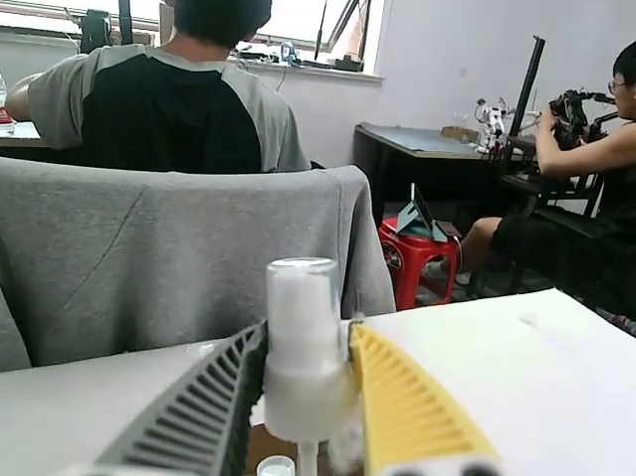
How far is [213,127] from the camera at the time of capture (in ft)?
2.566

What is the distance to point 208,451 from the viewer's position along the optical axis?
7.9 centimetres

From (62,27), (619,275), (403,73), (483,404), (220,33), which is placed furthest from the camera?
(403,73)

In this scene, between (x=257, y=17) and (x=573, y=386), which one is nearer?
(x=573, y=386)

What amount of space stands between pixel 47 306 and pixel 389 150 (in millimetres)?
1744

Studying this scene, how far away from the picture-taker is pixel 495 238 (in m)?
1.818

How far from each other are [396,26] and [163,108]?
5.835 feet

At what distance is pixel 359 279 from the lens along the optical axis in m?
0.639

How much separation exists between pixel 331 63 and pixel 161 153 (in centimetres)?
162.7

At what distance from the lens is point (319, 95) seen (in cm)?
219.7

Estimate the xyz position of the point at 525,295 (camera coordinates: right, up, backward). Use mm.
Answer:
(320, -89, -697)

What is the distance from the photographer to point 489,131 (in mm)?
2133

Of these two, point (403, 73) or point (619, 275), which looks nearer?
point (619, 275)

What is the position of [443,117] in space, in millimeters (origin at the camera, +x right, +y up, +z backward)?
(691, 664, -2482)

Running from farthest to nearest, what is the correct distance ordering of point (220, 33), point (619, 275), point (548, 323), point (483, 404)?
1. point (619, 275)
2. point (220, 33)
3. point (548, 323)
4. point (483, 404)

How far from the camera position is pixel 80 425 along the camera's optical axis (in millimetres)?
399

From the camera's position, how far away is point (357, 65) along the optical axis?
2208 millimetres

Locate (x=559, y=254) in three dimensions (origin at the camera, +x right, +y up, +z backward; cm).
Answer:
(84.5, -5.9, -157.3)

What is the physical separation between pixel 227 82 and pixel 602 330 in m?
0.712

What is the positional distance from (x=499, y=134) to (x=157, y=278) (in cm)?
191.3

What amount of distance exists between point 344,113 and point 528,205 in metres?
0.984

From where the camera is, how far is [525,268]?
1.703 meters
